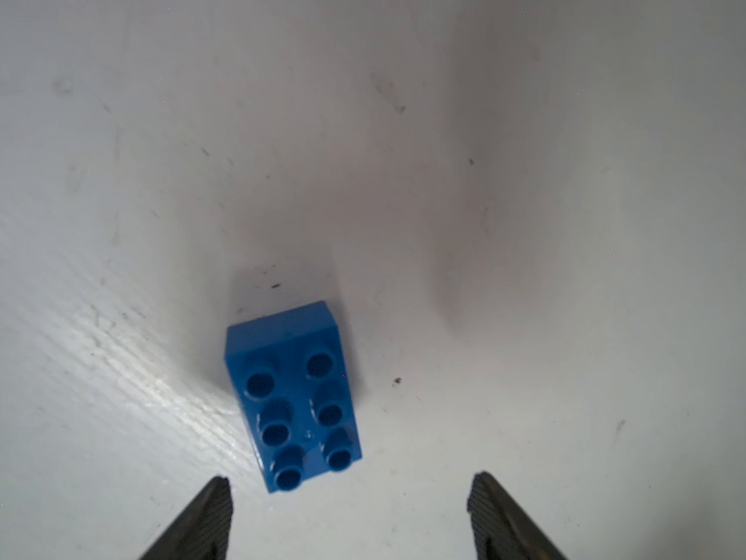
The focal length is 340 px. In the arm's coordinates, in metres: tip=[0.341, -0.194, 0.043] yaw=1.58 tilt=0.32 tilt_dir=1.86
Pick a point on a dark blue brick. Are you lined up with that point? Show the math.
Dark blue brick: pixel (291, 399)
Spot straight below the gripper: (336, 456)
Offset right in the picture ≈ -0.012 m
Offset up in the picture ≈ 0.019 m
Picture right, in the arm's axes = (cos(yaw), sin(yaw)) = (cos(1.58), sin(1.58)) = (-0.009, 1.000)
Picture up, in the arm's axes = (-sin(yaw), cos(yaw)) = (-1.000, -0.009)
Move = offset right × picture right + offset up × picture up = -0.012 × (-0.009, 1.000) + 0.019 × (-1.000, -0.009) = (-0.019, -0.012) m
Goal = tip + move = (0.341, -0.194) + (-0.019, -0.012) = (0.322, -0.206) m
Length of the move = √((-0.019)² + (-0.012)²) = 0.022 m
Lined up (within 0.02 m)? 0.022 ≥ 0.02, so no
